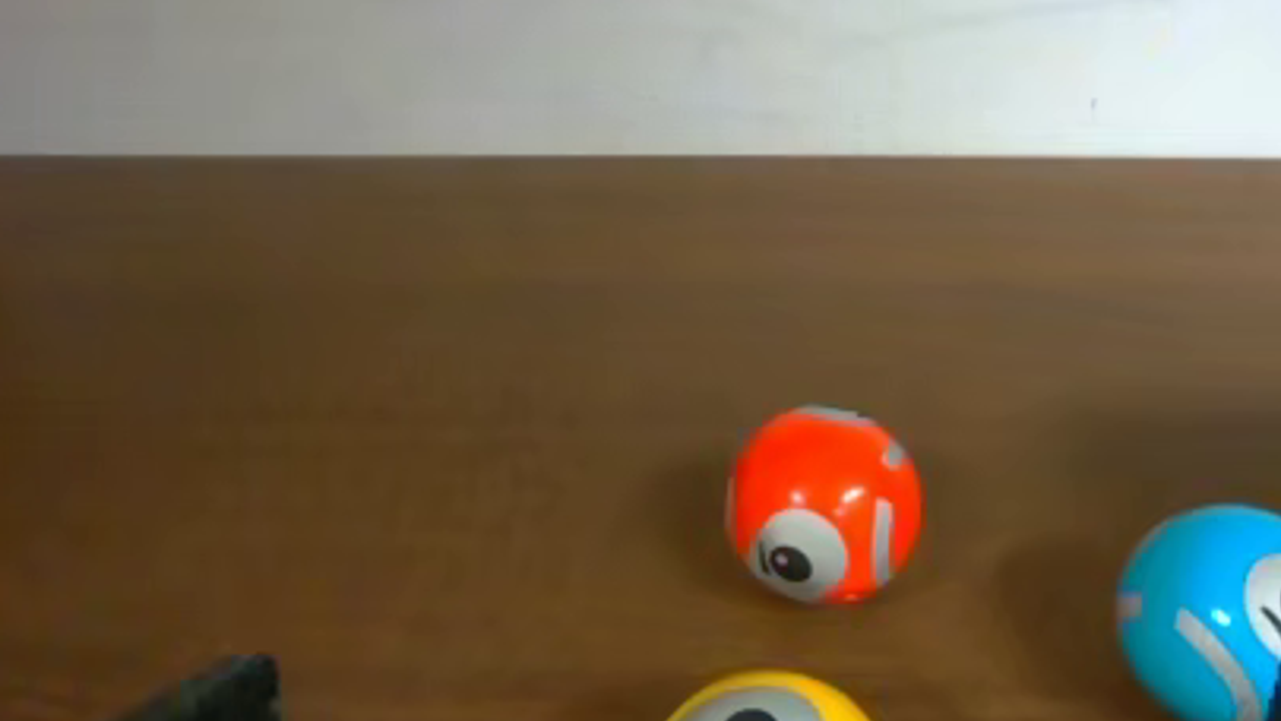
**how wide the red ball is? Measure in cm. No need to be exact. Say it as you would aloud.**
six centimetres

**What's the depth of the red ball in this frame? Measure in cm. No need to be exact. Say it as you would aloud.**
twenty-nine centimetres

